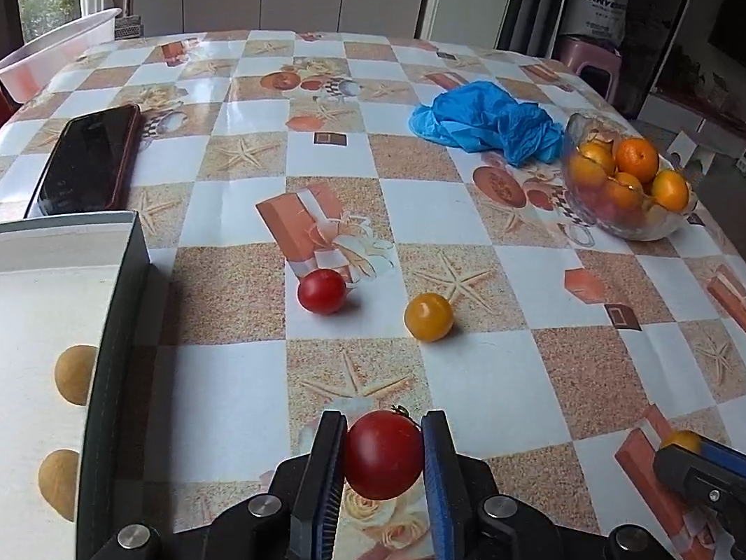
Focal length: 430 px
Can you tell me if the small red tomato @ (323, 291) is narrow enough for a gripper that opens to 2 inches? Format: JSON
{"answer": true}
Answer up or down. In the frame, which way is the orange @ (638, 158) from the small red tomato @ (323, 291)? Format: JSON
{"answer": "up"}
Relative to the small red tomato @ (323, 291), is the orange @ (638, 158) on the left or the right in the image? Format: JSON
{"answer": "right"}
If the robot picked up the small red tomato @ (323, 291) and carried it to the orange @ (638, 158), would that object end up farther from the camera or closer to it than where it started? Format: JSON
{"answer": "farther"}
